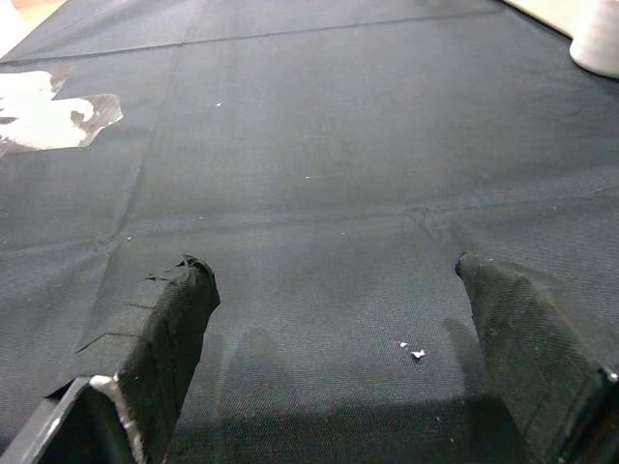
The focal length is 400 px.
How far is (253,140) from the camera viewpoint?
21.6 cm

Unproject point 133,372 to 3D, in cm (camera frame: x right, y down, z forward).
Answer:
(-2.9, 2.3, 6.3)

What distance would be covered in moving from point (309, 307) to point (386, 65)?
19.2cm

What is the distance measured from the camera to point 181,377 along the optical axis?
8.0cm

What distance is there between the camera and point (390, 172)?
0.632 ft

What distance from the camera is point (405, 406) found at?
12.0 centimetres

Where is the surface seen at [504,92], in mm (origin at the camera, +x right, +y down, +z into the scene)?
(114, -84, 234)

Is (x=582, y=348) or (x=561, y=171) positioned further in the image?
(x=561, y=171)

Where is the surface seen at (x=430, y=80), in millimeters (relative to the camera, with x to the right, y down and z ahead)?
(74, -96, 248)

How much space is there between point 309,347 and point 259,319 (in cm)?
2.1

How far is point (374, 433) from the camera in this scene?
0.380 feet

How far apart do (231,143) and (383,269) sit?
0.114 metres

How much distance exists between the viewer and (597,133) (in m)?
0.200

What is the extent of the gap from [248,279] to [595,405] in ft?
0.385

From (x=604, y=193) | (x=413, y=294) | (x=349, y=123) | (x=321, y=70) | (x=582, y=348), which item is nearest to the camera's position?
(x=582, y=348)

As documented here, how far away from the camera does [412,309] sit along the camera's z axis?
142 mm

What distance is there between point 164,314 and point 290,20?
1.036 ft

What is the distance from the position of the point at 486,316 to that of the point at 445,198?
9.7cm

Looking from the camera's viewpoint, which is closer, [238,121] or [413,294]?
[413,294]

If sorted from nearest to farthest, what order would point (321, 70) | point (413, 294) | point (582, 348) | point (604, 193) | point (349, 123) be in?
1. point (582, 348)
2. point (413, 294)
3. point (604, 193)
4. point (349, 123)
5. point (321, 70)

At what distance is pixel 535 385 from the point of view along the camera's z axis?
0.070 metres

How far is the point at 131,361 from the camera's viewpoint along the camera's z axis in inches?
2.45

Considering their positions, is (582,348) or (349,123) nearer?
(582,348)
